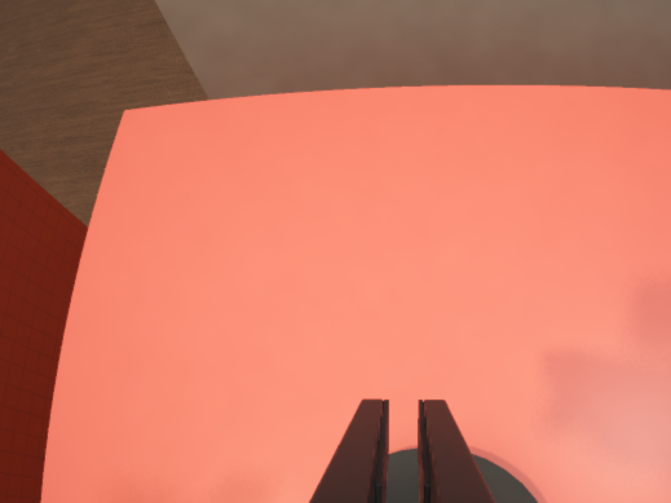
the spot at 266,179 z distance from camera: 17.2in
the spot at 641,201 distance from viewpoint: 14.5in
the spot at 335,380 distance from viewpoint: 14.2in
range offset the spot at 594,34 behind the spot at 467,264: 6.6in
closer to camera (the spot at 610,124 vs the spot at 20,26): the spot at 610,124
